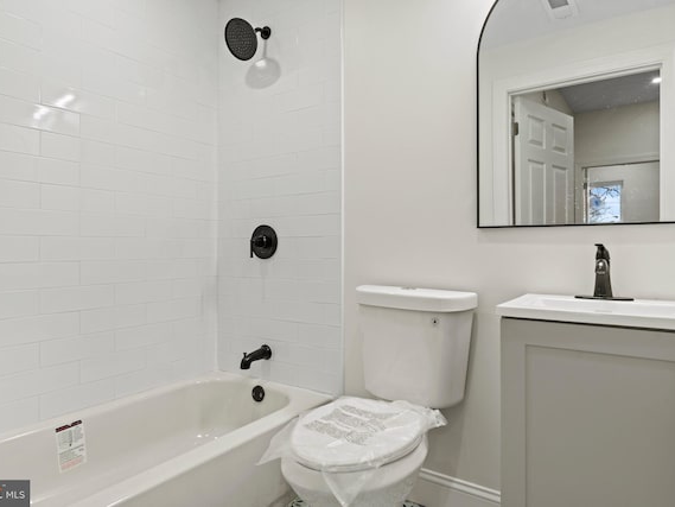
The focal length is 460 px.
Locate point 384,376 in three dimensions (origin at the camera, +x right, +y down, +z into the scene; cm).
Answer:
(18, 48, 181)

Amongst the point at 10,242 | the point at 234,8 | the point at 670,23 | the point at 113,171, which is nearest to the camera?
the point at 670,23

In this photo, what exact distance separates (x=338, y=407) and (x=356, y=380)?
43 cm

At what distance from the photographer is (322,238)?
7.13 ft

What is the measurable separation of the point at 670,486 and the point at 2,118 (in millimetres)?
2351

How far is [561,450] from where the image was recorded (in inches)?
48.4

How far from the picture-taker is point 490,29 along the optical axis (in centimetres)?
175

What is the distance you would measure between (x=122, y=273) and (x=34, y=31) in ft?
3.36

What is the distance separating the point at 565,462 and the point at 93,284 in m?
1.86

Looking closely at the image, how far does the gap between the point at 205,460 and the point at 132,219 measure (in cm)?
117

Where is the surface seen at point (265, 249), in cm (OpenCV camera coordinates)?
(-37, -2, 233)

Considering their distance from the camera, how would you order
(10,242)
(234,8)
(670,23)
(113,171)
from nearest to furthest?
1. (670,23)
2. (10,242)
3. (113,171)
4. (234,8)

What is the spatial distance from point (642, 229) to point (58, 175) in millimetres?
2146

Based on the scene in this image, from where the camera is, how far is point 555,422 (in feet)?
4.05

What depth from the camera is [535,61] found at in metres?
1.67

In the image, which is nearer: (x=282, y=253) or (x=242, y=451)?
(x=242, y=451)

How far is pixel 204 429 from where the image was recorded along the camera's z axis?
2.30 metres

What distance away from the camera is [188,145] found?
2.39 m

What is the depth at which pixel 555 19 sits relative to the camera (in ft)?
5.32

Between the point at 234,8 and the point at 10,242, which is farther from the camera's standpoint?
the point at 234,8

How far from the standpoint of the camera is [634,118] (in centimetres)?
149

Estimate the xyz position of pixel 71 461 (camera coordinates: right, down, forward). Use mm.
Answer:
(-1041, 813, 1790)

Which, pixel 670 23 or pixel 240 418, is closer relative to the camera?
pixel 670 23
